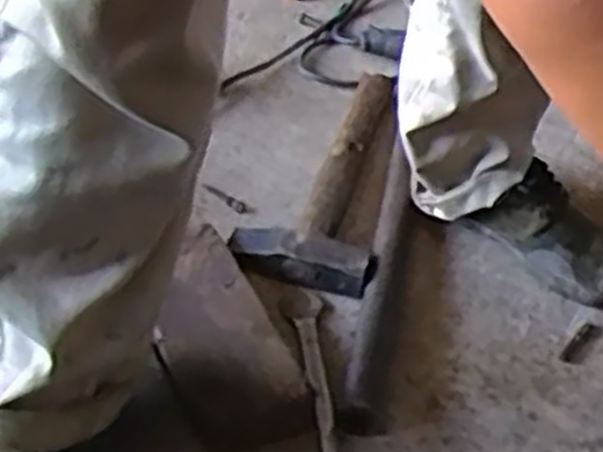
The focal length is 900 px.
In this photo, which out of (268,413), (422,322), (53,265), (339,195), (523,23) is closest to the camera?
(523,23)

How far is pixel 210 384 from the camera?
76.0cm

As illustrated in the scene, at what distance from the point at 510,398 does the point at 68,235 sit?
0.439 m

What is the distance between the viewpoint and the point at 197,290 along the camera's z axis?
82.5cm

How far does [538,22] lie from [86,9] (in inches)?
9.37

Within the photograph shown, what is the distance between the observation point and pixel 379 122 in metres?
1.023

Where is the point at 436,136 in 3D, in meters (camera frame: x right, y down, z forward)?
(0.126, -0.084, 0.835)

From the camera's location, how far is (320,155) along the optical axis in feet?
3.349

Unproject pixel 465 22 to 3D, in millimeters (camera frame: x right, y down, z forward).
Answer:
(134, -166, 719)

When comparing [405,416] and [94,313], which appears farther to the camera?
[405,416]

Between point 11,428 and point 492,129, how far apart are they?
19.21 inches

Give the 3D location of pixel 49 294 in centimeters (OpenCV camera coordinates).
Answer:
(-15.4, 4.1, 57.9)

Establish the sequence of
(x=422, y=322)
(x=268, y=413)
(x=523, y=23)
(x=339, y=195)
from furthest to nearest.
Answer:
(x=339, y=195) → (x=422, y=322) → (x=268, y=413) → (x=523, y=23)

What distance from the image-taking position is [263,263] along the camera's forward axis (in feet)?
2.851

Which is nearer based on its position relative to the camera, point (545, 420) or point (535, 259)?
point (545, 420)

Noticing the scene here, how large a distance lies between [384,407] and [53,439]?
27.7cm

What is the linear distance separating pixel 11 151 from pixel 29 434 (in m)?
0.196

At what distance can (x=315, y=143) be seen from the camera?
104.3 centimetres

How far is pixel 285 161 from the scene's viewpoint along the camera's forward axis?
1.012 m

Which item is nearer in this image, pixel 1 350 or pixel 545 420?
pixel 1 350

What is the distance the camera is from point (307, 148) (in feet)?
3.384

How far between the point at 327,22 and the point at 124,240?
0.692m

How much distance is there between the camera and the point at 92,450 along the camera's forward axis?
0.668 m
